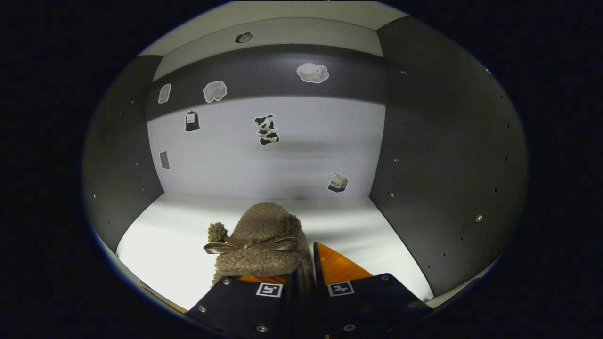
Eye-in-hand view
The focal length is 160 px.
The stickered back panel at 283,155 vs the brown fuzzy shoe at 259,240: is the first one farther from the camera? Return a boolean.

true

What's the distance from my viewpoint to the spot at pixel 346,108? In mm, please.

Its depth is about 229 millimeters.

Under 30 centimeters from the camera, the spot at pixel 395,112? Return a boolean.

true

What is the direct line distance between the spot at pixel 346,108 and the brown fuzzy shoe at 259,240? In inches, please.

I get 10.0 inches.

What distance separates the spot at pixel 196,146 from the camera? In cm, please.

Depth: 23.9 centimeters.

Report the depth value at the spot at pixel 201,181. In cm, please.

Its depth is about 27.7 centimeters.

